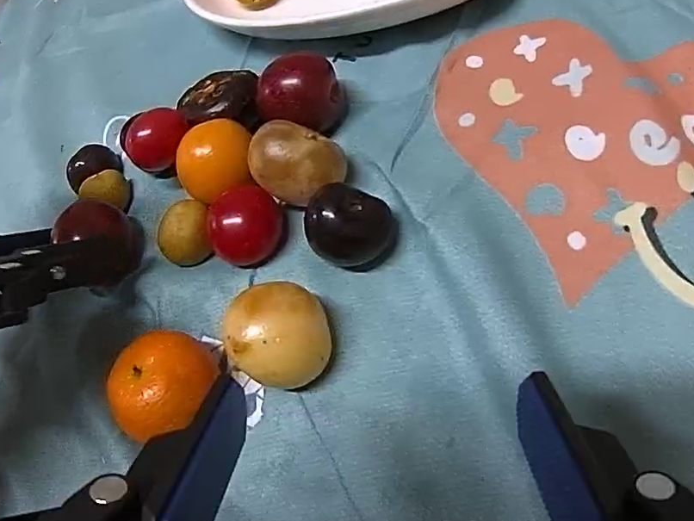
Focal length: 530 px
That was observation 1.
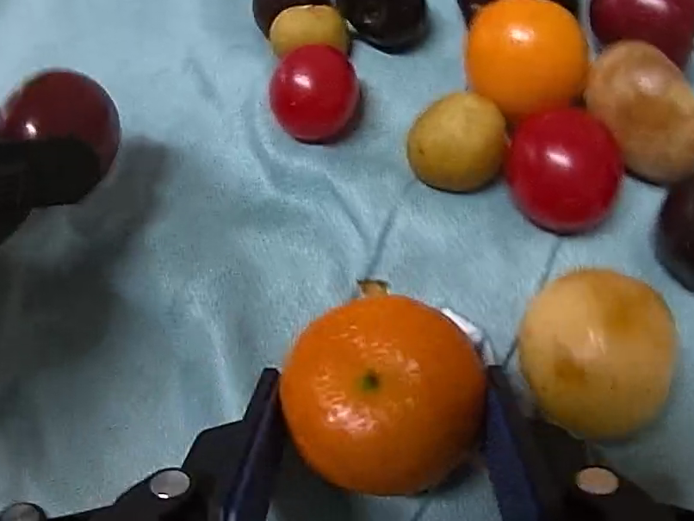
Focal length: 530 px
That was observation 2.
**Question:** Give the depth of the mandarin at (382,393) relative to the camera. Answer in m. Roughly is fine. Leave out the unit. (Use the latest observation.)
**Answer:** 0.10

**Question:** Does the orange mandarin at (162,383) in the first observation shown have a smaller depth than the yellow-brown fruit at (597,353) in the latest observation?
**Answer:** No

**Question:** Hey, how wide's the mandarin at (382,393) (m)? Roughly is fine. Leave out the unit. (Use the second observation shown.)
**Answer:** 0.04

